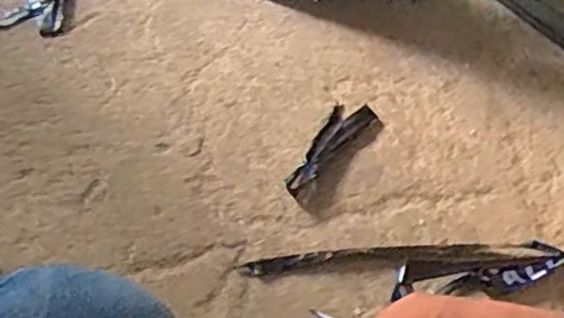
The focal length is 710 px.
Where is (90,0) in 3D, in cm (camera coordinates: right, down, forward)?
(-30.2, -25.0, 112.6)

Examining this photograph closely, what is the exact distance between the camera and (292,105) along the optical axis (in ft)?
3.361

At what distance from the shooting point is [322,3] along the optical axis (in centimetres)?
114.8

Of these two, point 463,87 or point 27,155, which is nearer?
point 27,155

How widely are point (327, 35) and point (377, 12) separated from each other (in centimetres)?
9.5

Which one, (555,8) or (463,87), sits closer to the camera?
(463,87)

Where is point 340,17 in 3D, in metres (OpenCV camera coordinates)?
(0.092, -0.222, 1.138)

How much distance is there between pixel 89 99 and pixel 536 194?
0.625 meters

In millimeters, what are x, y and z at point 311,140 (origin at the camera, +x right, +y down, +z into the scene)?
(40, -25, 984)

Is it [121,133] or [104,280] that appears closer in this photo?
[104,280]

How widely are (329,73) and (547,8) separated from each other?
38.6cm

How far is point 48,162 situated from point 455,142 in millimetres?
556

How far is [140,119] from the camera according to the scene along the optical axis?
99.1cm

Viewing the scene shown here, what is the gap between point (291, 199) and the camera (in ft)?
3.029

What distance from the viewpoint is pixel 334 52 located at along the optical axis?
1.086m

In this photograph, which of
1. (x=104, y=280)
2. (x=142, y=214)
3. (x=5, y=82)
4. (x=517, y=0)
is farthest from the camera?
(x=517, y=0)

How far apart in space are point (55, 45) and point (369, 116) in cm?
48.1

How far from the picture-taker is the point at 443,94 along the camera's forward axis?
1.053 m

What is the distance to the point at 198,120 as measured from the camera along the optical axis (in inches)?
39.52

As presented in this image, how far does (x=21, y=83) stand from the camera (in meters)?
1.014

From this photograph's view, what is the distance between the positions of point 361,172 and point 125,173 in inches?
12.36

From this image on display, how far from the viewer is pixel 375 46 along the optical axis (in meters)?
1.100

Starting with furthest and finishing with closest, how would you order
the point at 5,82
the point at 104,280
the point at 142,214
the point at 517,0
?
the point at 517,0, the point at 5,82, the point at 142,214, the point at 104,280
